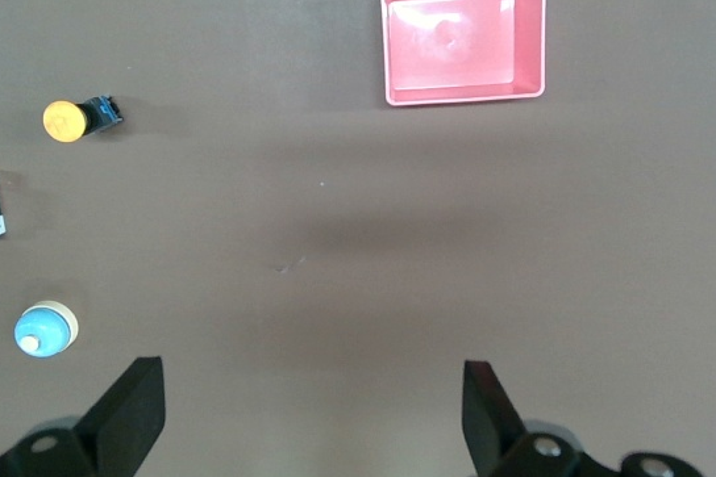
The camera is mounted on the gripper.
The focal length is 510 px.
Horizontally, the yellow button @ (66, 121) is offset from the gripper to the left.
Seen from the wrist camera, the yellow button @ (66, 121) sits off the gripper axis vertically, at 8.6 cm up.
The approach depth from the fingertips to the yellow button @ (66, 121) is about 32.4 cm.
